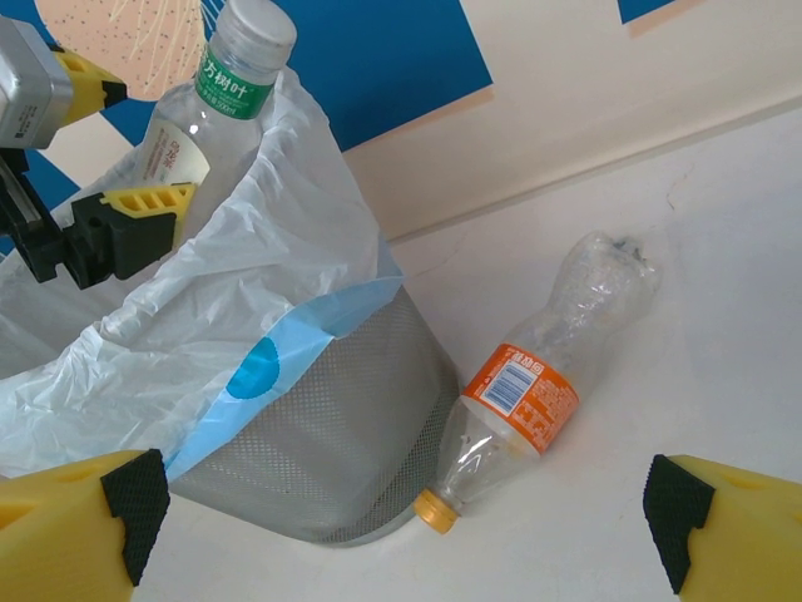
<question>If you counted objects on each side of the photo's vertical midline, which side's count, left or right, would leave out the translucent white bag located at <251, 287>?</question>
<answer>Right</answer>
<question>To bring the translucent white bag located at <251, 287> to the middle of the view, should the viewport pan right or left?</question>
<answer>Left</answer>
